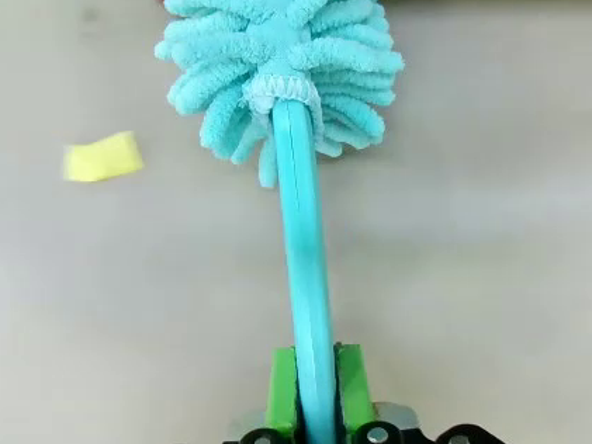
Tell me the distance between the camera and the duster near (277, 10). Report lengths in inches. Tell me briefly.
That's 5.2 inches.

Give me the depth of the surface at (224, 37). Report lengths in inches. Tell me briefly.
I'd say 5.1 inches.

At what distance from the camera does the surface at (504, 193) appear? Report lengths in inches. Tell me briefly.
8.1 inches.

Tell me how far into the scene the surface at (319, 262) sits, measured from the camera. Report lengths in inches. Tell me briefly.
5.0 inches or so.

